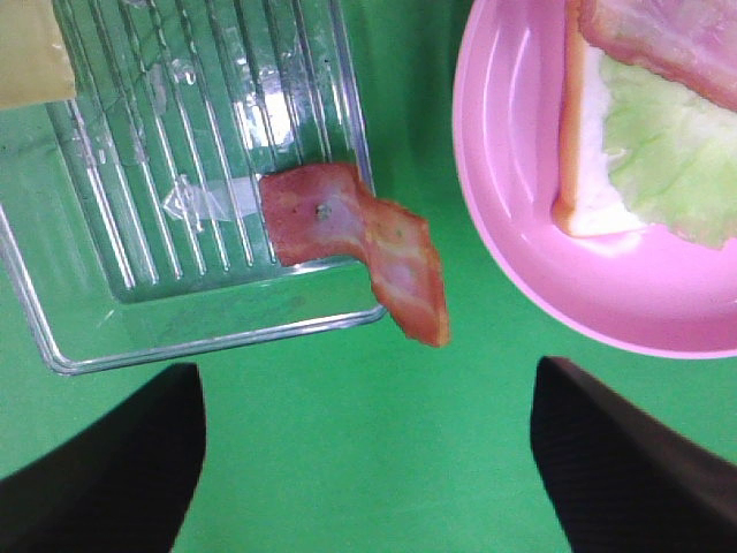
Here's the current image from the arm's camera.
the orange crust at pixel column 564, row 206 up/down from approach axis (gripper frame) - 0.7 cm up
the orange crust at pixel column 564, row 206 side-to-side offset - 8.3 cm to the right
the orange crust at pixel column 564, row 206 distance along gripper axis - 12.1 cm
